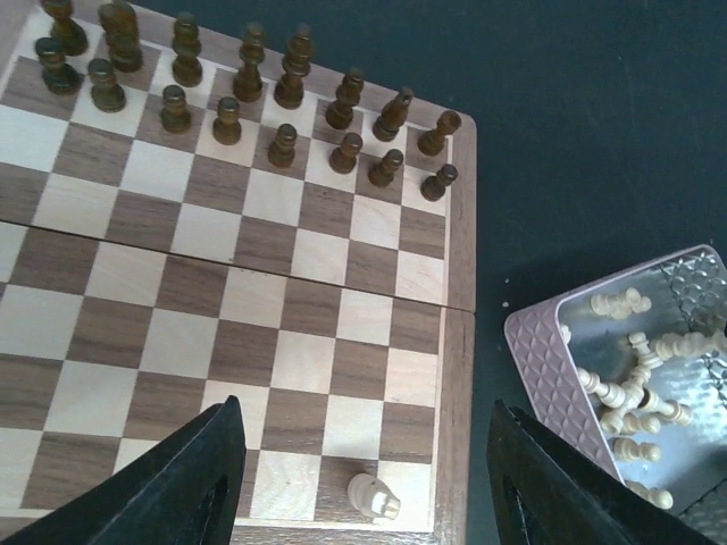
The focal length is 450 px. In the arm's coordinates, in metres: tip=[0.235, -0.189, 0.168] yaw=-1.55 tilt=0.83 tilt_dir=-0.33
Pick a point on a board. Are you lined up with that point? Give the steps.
Board: at (212, 260)
Spot straight below the gripper: (270, 423)
Offset right in the image ≈ -0.036 m
Offset up in the image ≈ 0.079 m
Image right, in the arm's axes = (cos(yaw), sin(yaw)) = (cos(-1.55), sin(-1.55)) = (0.021, -1.000)
Image up, in the arm's axes = (-sin(yaw), cos(yaw)) = (1.000, 0.021)
Move = offset right · image right + offset up · image up = -0.036 · (0.021, -1.000) + 0.079 · (1.000, 0.021) = (0.078, 0.038) m
Target = tip + move = (0.235, -0.189) + (0.078, 0.038) = (0.313, -0.151) m
Length of the move = √(0.078² + 0.038²) = 0.087 m
Lined up (within 0.02 m)? 0.087 ≥ 0.02, so no
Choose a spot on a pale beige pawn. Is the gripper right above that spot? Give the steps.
Pale beige pawn: at (627, 451)
Spot straight below the gripper: (270, 423)
Offset right in the image ≈ 0.241 m
Offset up in the image ≈ -0.017 m
Image right, in the arm's axes = (cos(yaw), sin(yaw)) = (cos(-1.55), sin(-1.55)) = (0.021, -1.000)
Image up, in the arm's axes = (-sin(yaw), cos(yaw)) = (1.000, 0.021)
Move = offset right · image right + offset up · image up = 0.241 · (0.021, -1.000) + (-0.017) · (1.000, 0.021) = (-0.012, -0.241) m
Target = tip + move = (0.235, -0.189) + (-0.012, -0.241) = (0.223, -0.430) m
Length of the move = √((-0.012)² + (-0.241)²) = 0.241 m
Lined up (within 0.02 m)? 0.241 ≥ 0.02, so no
